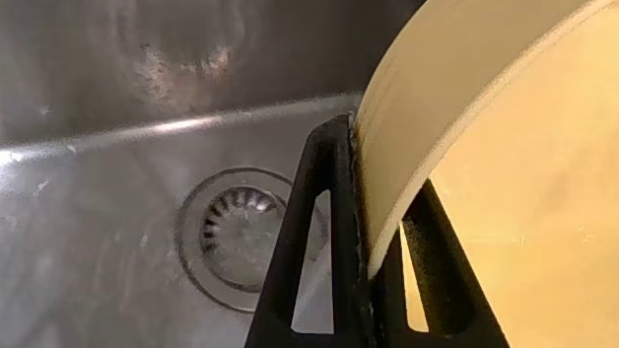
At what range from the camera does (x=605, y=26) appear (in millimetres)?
152

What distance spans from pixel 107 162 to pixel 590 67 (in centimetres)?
39.7

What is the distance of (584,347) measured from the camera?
0.161 m

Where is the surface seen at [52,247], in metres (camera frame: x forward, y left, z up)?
(0.449, 0.182, -0.052)

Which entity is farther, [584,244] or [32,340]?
[32,340]

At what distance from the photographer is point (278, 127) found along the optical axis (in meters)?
0.542

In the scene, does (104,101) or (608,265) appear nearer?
(608,265)

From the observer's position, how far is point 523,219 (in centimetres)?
17.3

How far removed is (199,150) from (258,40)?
4.16 inches

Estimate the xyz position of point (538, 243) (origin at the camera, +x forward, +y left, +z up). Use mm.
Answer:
(174, -61, -19)

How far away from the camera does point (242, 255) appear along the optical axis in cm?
49.0

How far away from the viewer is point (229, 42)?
45.2 centimetres

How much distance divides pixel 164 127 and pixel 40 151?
0.309 feet

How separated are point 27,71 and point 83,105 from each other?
0.183ft

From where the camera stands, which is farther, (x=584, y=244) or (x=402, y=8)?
(x=402, y=8)

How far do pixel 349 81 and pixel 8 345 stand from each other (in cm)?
32.5

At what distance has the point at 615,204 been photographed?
17.2 centimetres

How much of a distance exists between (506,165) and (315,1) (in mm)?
303

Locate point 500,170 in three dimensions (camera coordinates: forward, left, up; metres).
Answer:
(0.166, -0.049, 0.001)

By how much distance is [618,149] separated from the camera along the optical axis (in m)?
0.168

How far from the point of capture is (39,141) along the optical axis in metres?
0.470
